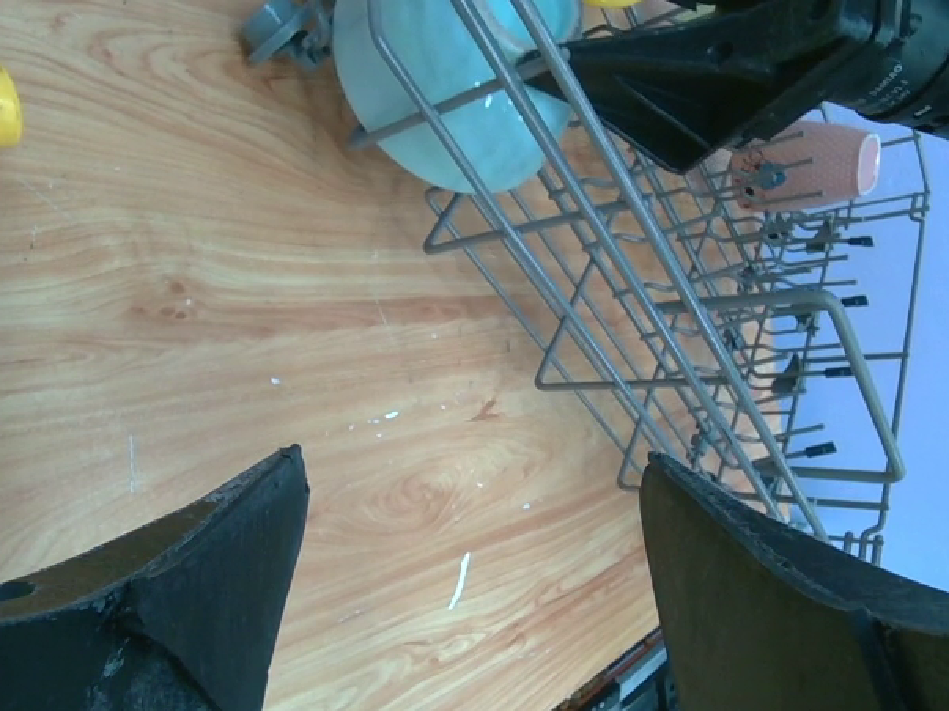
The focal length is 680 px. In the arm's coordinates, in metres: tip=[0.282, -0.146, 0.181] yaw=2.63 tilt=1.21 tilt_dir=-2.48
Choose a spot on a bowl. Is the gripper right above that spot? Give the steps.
Bowl: pixel (436, 51)
Going straight down, the gripper lands at: (159, 468)
Offset right in the picture ≈ 0.057 m
Offset up in the picture ≈ 0.165 m
Picture right, in the arm's axes = (cos(yaw), sin(yaw)) = (cos(2.63), sin(2.63)) = (-0.872, 0.490)
Picture up, in the arm's axes = (-sin(yaw), cos(yaw)) = (-0.490, -0.872)
Move = offset right · picture right + offset up · picture up = 0.057 · (-0.872, 0.490) + 0.165 · (-0.490, -0.872) = (-0.131, -0.116) m
Target = tip + move = (0.282, -0.146) + (-0.131, -0.116) = (0.151, -0.262) m
Length of the move = √((-0.131)² + (-0.116)²) = 0.175 m
Lined up (within 0.02 m)? 0.175 ≥ 0.02, so no
